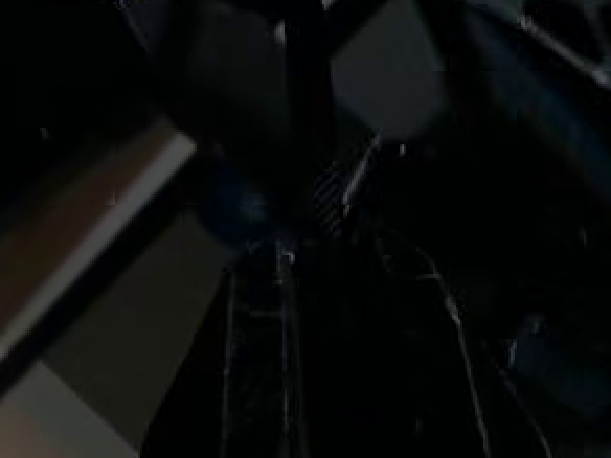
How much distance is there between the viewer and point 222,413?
2.96 inches

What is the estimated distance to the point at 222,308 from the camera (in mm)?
87

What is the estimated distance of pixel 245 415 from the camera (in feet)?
0.246

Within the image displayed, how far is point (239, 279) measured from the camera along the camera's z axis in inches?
3.60

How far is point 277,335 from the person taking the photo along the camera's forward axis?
0.084 m

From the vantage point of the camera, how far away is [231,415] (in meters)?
0.075

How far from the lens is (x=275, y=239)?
0.105 metres
